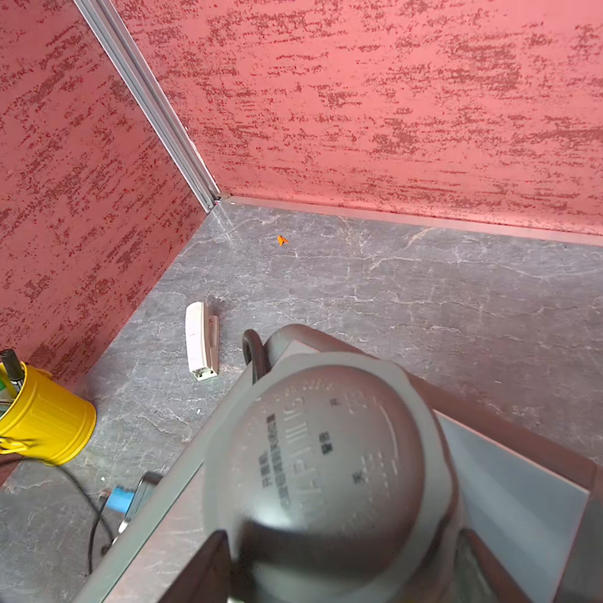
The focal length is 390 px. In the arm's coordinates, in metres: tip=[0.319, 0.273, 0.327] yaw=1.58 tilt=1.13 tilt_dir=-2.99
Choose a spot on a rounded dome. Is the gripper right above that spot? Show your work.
Rounded dome: pixel (331, 493)
Where the gripper would land: (339, 556)
Gap right in the image ≈ 0.003 m
Gap up in the image ≈ 0.009 m
Image right, in the arm's axes = (cos(yaw), sin(yaw)) = (cos(1.58), sin(1.58)) = (-0.009, 1.000)
Image up, in the arm's axes = (-sin(yaw), cos(yaw)) = (-1.000, -0.009)
Move = gap right × image right + gap up × image up = 0.003 × (-0.009, 1.000) + 0.009 × (-1.000, -0.009) = (-0.009, 0.003) m
Goal = tip + move = (0.319, 0.273) + (-0.009, 0.003) = (0.310, 0.276) m
Length of the move = √((-0.009)² + 0.003²) = 0.009 m
Lined up (within 0.02 m)? 0.009 < 0.02, so yes
